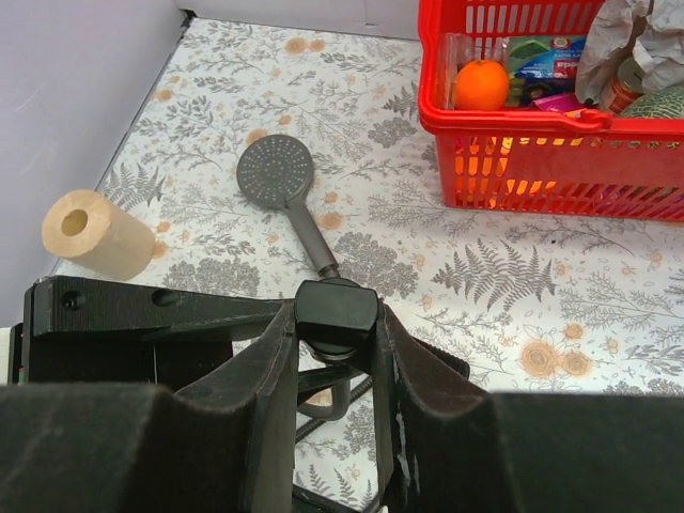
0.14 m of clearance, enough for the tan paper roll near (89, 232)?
Yes.
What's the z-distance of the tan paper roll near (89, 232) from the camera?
56.0 cm.
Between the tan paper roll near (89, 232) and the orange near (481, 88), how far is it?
55.2 cm.
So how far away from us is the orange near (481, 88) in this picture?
53.9 cm.
